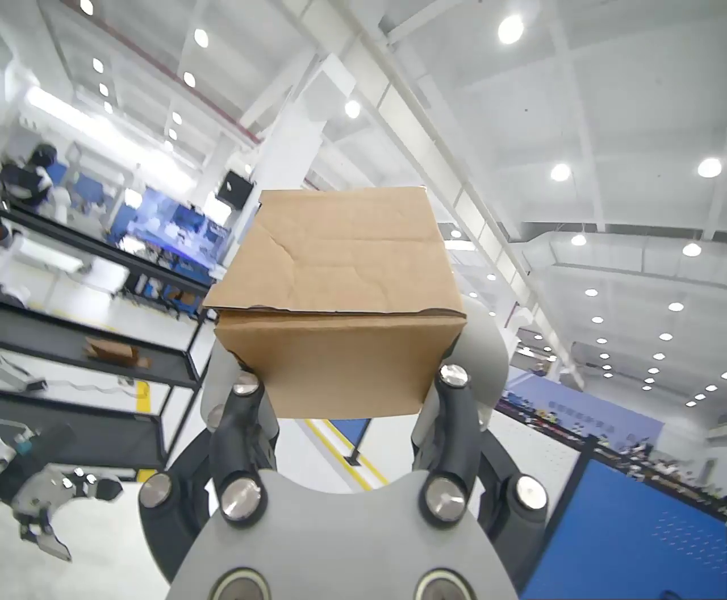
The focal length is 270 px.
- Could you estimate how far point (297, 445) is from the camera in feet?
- Approximately 8.3 feet
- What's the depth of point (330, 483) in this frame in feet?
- Approximately 7.2 feet
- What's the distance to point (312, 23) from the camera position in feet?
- Approximately 9.5 feet
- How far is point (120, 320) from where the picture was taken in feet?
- Approximately 11.0 feet
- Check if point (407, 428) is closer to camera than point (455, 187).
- Yes
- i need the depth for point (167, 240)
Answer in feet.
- Approximately 12.7 feet
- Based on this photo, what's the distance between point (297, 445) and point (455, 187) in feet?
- Approximately 14.3 feet
